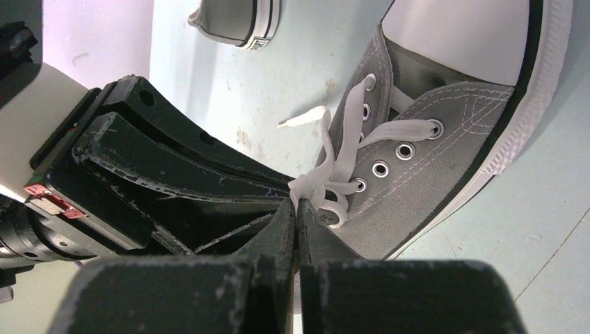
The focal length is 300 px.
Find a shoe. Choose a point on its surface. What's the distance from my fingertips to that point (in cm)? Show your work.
Where the fingertips would meet: pixel (296, 203), depth ≈ 14.9 cm
Shoe: pixel (453, 83), depth ≈ 12.5 cm
Forward = object depth - fingertip depth = 12.5 - 14.9 = -2.4 cm
Right of the fingertips ≈ 6.6 cm
Down from the fingertips ≈ -5.3 cm
Distance = √(forward² + right² + down²) = √((-2.4)² + 6.6² + (-5.3)²) = 8.8 cm
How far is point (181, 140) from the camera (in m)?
0.14
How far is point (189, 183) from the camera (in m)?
0.13
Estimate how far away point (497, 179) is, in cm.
15.3
